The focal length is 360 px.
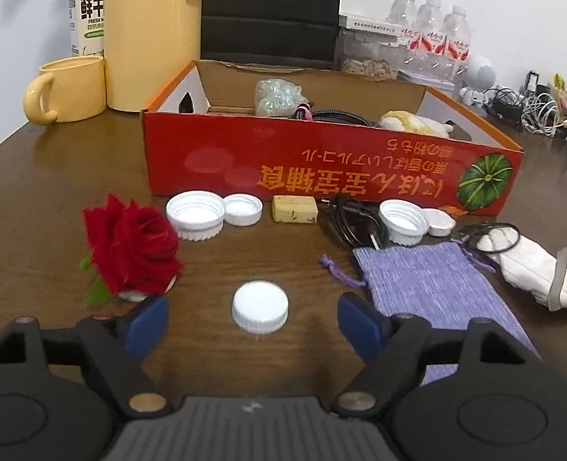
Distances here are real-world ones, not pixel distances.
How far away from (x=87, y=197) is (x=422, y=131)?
0.314 metres

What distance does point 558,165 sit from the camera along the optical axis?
1.639 ft

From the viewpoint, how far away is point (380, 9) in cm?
60.6

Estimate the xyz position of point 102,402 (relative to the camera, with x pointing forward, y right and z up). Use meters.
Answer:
(0.056, -0.033, -0.033)

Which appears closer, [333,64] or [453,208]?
[453,208]

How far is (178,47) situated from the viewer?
403 mm

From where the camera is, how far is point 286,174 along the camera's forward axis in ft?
0.871

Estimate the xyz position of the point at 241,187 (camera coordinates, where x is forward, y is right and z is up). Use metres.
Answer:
(0.270, -0.032, 0.033)

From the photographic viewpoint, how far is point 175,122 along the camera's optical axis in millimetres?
234

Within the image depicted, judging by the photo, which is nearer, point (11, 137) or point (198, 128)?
point (198, 128)

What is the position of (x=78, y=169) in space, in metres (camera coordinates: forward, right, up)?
(0.300, -0.196, 0.057)

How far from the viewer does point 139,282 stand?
0.550ft

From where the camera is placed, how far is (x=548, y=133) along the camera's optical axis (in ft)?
2.211

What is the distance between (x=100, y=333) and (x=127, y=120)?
0.399m

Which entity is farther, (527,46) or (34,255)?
(527,46)

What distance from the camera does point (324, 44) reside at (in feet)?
1.760

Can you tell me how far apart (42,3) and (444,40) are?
840 millimetres

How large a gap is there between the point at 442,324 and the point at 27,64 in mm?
858

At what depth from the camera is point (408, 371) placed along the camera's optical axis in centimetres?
7.5

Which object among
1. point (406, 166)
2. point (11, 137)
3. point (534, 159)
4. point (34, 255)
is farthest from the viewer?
point (534, 159)

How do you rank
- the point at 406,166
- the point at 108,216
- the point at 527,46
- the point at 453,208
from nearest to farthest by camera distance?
the point at 108,216 → the point at 406,166 → the point at 453,208 → the point at 527,46

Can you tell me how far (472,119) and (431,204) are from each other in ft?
0.473

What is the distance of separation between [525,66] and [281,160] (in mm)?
836
